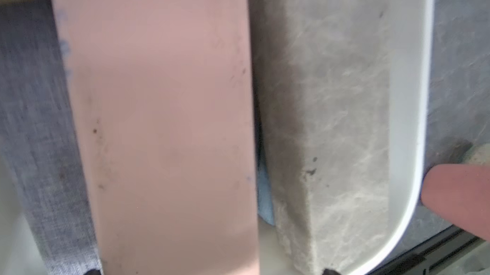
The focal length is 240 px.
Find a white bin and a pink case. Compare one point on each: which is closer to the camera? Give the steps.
White bin: pixel (419, 77), depth: about 13.6 cm
Pink case: pixel (162, 113), depth: about 8.6 cm
Comparison: 8.6 < 13.6
Answer: pink case
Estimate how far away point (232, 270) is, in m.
0.106
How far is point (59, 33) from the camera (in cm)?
7.3
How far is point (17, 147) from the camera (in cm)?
9.8
